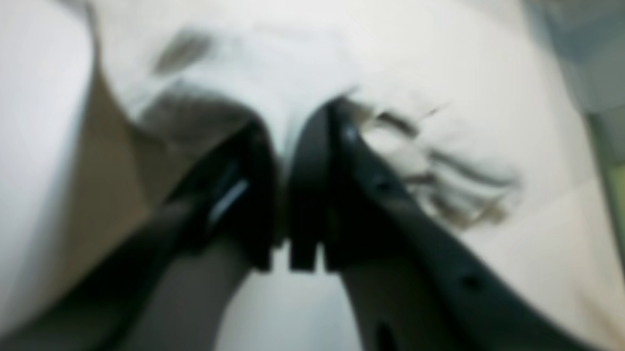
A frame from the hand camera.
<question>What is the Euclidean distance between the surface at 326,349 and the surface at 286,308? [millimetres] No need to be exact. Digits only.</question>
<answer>50</answer>
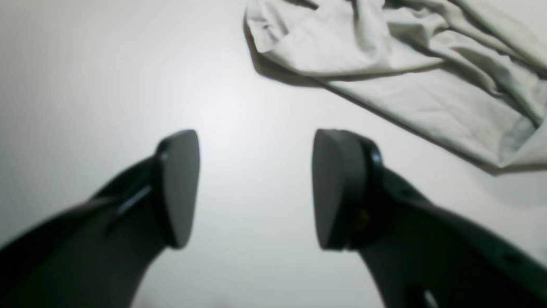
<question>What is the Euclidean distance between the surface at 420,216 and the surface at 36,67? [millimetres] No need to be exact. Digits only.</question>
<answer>322</answer>
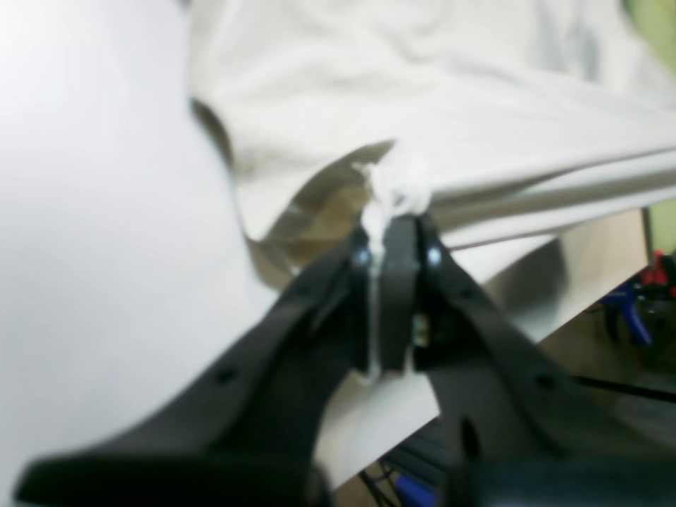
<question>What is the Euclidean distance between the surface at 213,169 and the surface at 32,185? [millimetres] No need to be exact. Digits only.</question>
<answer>79</answer>
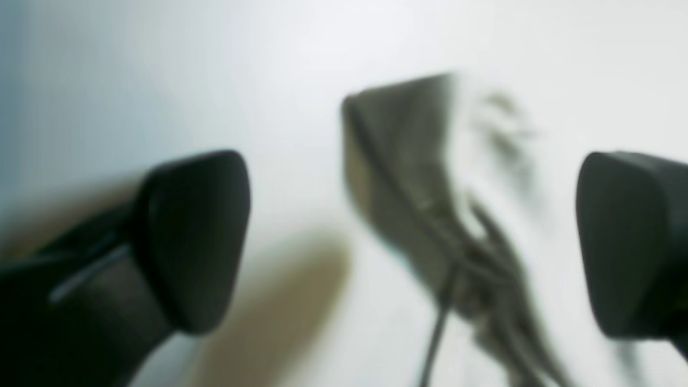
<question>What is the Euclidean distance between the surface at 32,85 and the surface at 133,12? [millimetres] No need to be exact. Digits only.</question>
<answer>28</answer>
